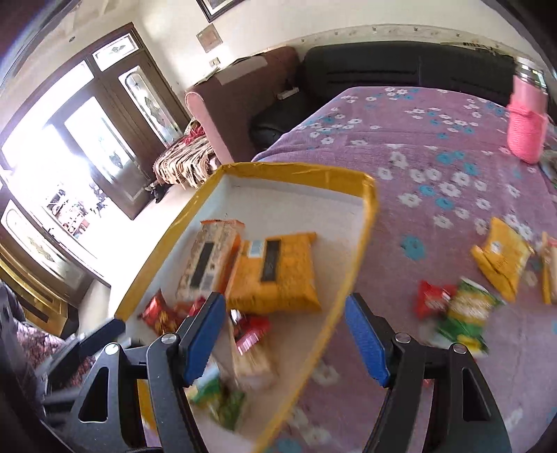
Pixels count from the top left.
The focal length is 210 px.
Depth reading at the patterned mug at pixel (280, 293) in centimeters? I don't see the patterned mug anywhere in the frame.
what is distance of the orange pack at pixel (278, 275) to the camera
In centimeters, please. Along the camera's viewing axis, the orange pack at pixel (278, 275) is 17.3 cm out.
What is the distance between the camera and the spot at pixel (398, 190) in centimeters? The spot at pixel (398, 190) is at a depth of 23.0 cm.
Is the red packet at pixel (431, 296) further back in the scene than the spot at pixel (349, 143)? no
How far is it from the spot at pixel (299, 210) over to the spot at pixel (280, 152) in centimeters? The distance separating the spot at pixel (299, 210) and the spot at pixel (280, 152) is roughly 14.9 cm.
